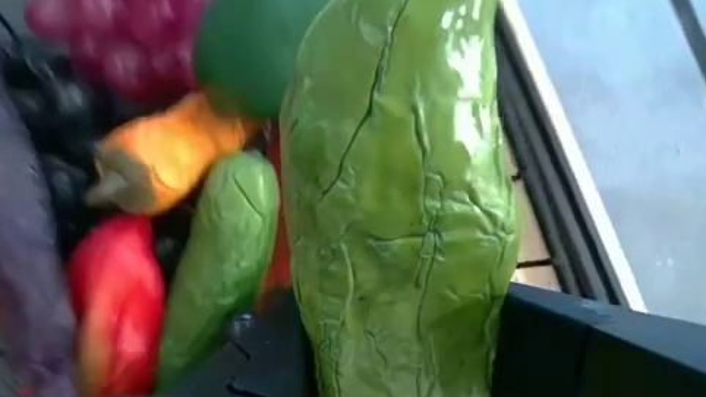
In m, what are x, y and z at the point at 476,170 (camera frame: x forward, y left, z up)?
(0.075, -0.019, 0.004)

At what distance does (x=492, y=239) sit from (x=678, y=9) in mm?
1848

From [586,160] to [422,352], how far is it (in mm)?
1417

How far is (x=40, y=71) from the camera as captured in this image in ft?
0.57

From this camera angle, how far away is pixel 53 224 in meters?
0.16

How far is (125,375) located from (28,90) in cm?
10.8

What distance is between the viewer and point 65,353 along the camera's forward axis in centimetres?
14.5

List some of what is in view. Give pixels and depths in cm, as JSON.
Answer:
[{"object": "long wrinkled green vegetable", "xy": [402, 217], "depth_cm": 7.5}]

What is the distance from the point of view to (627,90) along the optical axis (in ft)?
4.63

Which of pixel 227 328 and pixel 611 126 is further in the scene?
pixel 611 126

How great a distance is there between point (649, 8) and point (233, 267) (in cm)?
172.8

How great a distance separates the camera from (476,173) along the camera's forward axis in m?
0.07

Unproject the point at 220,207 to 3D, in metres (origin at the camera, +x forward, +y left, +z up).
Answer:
(0.175, 0.049, -0.003)

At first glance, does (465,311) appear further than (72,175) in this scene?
No

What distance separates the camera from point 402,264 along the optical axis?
0.08 metres

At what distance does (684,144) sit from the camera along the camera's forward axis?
1.44 m

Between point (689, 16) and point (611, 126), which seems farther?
point (689, 16)

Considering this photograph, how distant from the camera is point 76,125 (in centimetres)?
17.7
